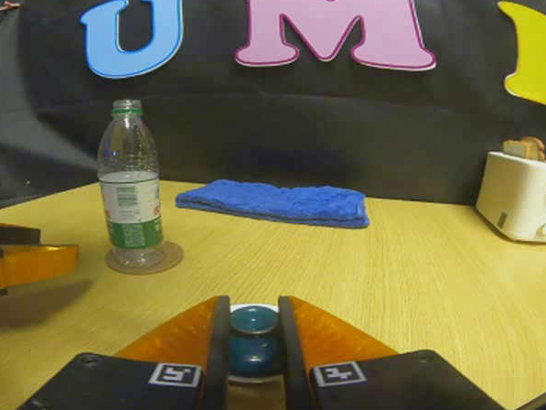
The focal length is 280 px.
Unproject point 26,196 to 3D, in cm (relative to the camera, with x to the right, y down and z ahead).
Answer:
(-75.2, -3.5, 57.7)

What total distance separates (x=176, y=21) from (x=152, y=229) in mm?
503

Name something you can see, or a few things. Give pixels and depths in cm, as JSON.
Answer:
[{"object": "bottle", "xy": [132, 200], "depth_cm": 23.5}]

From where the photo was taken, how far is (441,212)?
48.7cm

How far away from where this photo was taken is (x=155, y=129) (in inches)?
22.64

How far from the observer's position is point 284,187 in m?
0.590

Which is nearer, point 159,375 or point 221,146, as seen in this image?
point 159,375

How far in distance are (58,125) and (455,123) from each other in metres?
0.953

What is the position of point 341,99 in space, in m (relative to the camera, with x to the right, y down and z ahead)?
(0.130, -0.221, 0.466)

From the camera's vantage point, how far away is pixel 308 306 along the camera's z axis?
135 mm

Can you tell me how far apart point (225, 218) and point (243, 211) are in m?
0.032

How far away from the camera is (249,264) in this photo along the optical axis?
31.0cm

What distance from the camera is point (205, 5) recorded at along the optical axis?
397mm

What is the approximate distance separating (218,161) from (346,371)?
56.9 centimetres

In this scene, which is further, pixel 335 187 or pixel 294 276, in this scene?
pixel 335 187

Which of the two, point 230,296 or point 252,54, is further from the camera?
point 252,54

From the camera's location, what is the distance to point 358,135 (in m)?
0.495

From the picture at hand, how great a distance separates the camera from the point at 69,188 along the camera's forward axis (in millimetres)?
646
